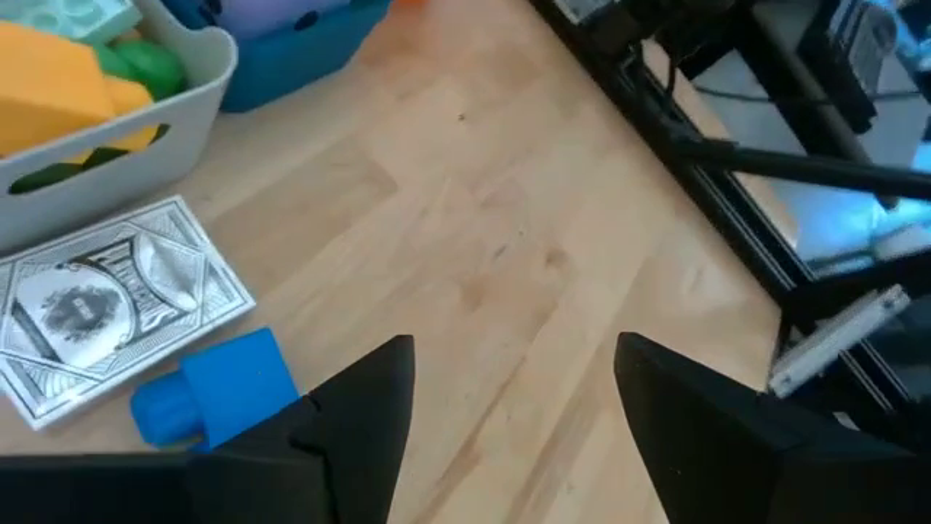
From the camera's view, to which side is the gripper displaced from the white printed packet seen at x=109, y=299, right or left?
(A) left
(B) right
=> B
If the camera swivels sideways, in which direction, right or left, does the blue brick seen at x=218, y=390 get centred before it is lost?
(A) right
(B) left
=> B
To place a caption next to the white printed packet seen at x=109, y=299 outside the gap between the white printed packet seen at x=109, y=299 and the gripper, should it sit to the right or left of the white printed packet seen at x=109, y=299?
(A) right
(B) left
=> B
